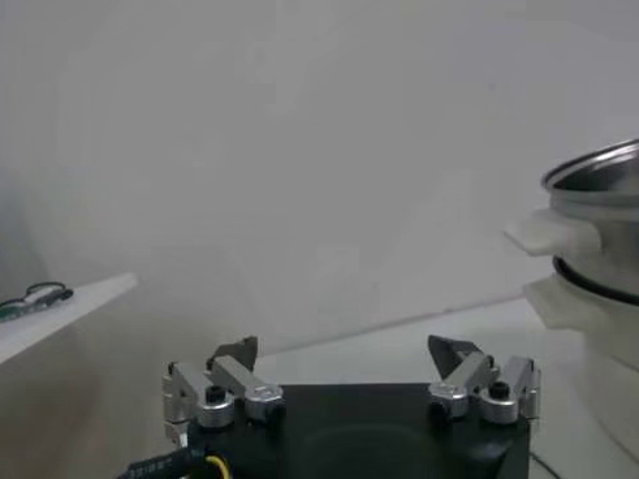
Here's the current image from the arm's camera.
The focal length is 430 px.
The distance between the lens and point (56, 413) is 81 centimetres.
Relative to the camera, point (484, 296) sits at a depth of 68 centimetres.
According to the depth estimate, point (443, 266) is 67 centimetres from the camera.
